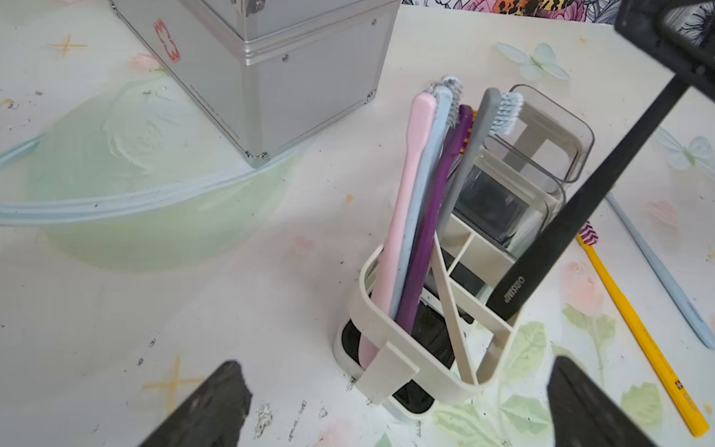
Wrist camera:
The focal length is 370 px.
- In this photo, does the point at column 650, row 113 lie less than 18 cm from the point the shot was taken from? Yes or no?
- yes
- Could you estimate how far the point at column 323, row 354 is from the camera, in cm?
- 28.2 cm
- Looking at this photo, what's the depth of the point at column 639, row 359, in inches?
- 12.4 in
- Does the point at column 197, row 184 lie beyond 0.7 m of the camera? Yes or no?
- no
